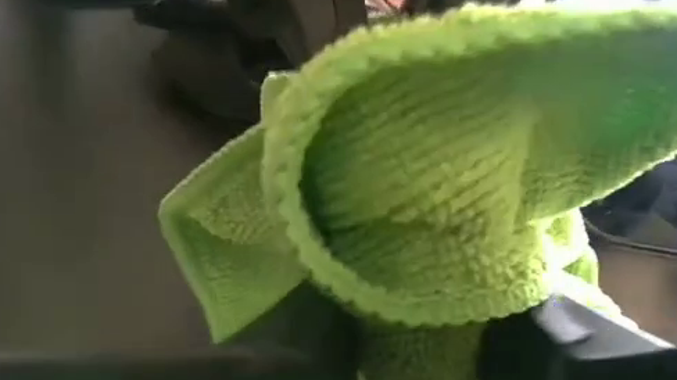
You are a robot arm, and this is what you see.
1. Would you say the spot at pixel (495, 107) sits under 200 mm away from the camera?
Yes.
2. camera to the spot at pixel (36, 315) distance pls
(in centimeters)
Approx. 19.1 cm.
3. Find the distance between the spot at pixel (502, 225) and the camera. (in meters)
Approx. 0.072 m.
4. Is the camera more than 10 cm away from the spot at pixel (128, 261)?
Yes.
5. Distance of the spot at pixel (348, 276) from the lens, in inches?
Approx. 2.9 in.
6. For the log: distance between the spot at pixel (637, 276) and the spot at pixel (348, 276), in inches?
Approx. 12.4 in.
